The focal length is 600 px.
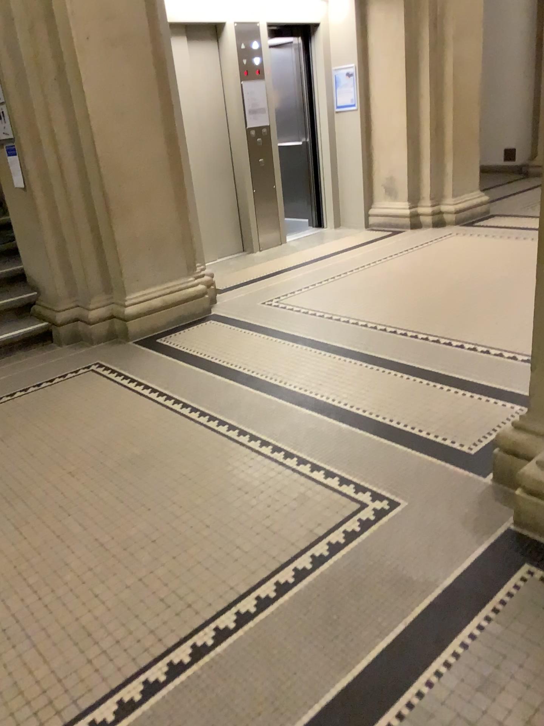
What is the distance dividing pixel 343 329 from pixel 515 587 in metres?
2.35

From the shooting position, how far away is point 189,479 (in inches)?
97.7

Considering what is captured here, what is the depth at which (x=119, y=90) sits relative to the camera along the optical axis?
3895 millimetres

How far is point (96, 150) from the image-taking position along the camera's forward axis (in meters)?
3.88

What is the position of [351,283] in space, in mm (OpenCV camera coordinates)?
(652, -577, 4855)

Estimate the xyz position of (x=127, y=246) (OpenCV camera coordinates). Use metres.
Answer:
(-1.01, -0.76, 4.23)

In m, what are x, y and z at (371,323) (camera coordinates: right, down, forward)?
(0.66, -0.21, 3.96)

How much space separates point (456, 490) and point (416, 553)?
38 cm

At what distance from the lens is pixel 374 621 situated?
66.5 inches

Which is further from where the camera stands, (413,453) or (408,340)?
(408,340)

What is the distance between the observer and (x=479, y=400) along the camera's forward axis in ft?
9.20

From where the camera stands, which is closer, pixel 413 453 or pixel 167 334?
pixel 413 453

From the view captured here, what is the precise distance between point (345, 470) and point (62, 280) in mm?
2796

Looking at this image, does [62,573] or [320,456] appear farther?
[320,456]

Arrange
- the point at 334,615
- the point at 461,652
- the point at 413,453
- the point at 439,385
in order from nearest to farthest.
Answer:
the point at 461,652 < the point at 334,615 < the point at 413,453 < the point at 439,385

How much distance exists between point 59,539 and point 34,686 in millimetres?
635

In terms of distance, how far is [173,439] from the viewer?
2.81 meters

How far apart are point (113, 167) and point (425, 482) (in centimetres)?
294

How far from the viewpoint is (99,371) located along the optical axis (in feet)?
12.1

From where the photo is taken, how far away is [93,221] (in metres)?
4.13

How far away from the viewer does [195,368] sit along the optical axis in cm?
357

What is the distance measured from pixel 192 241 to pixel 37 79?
4.78 feet

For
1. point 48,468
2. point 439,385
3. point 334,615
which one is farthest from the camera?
point 439,385
